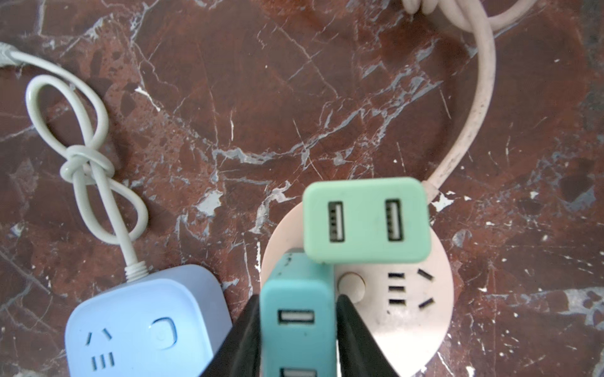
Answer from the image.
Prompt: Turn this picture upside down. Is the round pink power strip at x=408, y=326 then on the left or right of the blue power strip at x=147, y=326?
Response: left

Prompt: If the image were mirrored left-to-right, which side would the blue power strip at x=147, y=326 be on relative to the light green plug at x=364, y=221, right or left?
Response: right

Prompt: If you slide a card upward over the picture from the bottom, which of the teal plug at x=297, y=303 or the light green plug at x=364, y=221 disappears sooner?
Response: the teal plug

